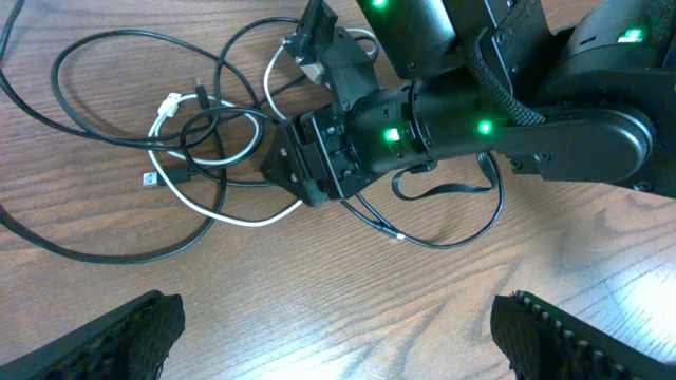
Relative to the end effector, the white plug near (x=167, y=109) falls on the left.
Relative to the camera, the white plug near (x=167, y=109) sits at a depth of 32.0cm.
